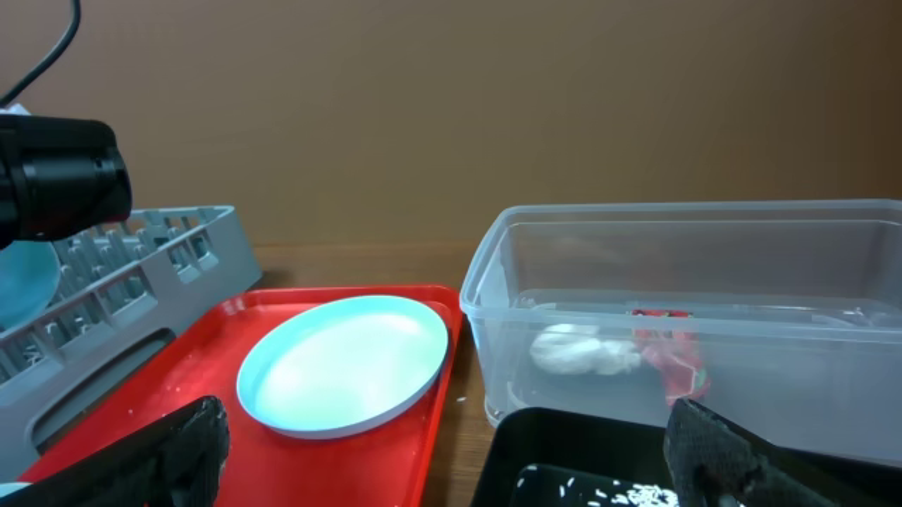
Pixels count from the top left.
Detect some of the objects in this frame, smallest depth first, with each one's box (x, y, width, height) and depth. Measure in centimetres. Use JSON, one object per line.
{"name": "black tray", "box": [471, 408, 431, 99], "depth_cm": 26.4}
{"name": "red tray", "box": [21, 286, 441, 221], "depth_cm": 30.8}
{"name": "clear plastic bin", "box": [461, 200, 441, 265], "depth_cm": 37.8}
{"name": "light blue plate", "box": [237, 296, 211, 143], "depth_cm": 40.7}
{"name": "gray dish rack", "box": [0, 206, 262, 276], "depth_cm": 44.5}

